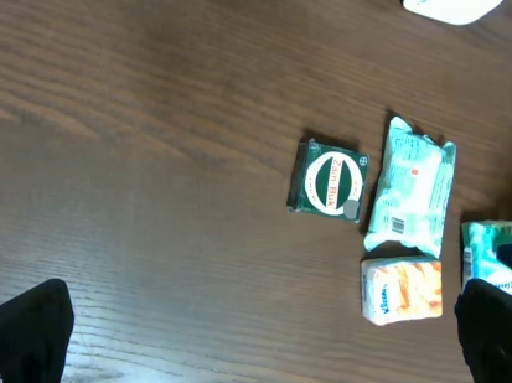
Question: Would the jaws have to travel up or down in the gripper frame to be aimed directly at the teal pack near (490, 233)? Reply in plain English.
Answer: The gripper should go down.

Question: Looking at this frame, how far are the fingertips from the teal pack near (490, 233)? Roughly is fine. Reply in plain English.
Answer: About 39cm from the teal pack near (490, 233).

